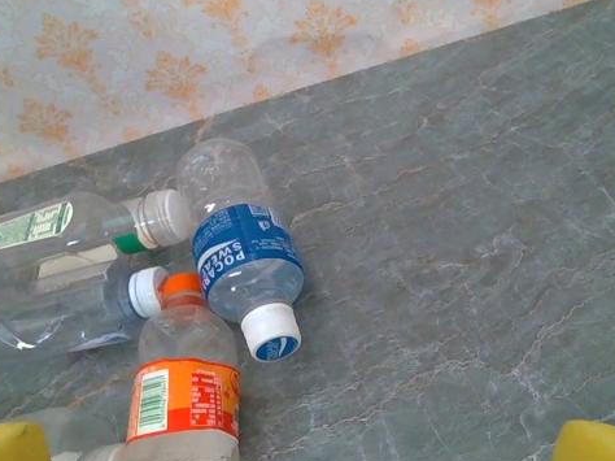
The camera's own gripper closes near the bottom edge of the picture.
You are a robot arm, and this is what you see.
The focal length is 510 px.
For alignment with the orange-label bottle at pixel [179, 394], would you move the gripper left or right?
left
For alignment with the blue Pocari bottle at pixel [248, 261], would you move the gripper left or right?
left
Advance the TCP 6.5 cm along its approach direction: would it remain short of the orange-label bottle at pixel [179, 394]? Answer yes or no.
yes
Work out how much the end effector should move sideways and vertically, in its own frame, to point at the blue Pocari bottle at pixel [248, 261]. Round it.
left: 0.03 m, down: 0.06 m
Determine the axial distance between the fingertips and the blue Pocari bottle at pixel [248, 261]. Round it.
about 0.19 m
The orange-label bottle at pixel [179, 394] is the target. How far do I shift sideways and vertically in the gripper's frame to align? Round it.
left: 0.06 m, down: 0.11 m
